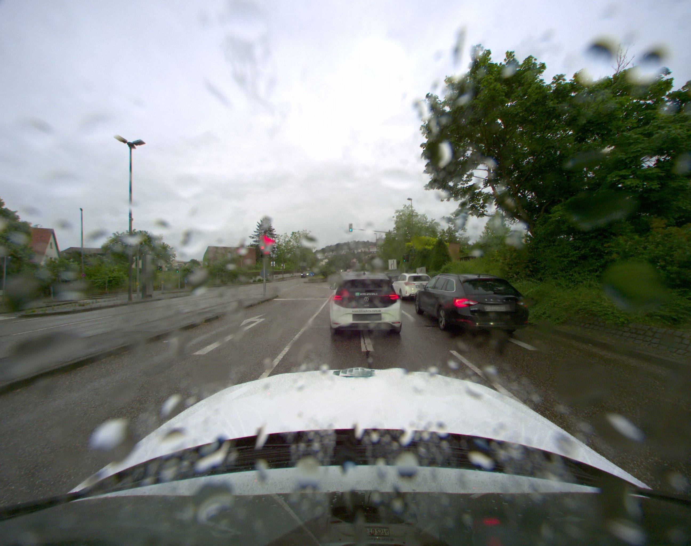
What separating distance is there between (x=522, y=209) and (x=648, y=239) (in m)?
4.30

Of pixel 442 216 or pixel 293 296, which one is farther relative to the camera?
pixel 293 296

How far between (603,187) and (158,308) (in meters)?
17.5

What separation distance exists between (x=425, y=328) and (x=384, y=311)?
5.62 feet

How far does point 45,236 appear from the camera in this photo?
42.3 m

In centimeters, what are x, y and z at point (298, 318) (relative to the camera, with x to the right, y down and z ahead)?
(-175, 155, 870)

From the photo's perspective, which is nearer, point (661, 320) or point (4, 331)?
point (661, 320)

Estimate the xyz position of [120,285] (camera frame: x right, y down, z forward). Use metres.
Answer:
(-29.33, 1.75, 33.02)

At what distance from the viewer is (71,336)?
22.3 ft

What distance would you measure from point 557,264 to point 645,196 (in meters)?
2.75

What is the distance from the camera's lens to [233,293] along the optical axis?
21065 millimetres

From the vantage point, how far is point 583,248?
333 inches

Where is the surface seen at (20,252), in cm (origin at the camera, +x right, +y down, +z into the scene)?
(-3350, -191, 2629)

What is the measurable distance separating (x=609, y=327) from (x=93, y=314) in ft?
58.6

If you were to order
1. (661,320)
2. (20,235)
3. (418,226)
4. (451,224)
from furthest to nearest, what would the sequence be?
(418,226), (20,235), (451,224), (661,320)

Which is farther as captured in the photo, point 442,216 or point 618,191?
point 442,216

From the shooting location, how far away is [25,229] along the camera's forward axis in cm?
2811

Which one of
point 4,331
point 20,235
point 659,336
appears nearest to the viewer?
point 659,336

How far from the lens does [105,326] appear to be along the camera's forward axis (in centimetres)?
794

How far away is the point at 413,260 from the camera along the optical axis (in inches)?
1242

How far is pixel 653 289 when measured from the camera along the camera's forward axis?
6249mm

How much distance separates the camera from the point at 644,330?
5.17m

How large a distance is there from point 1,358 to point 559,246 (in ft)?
45.7
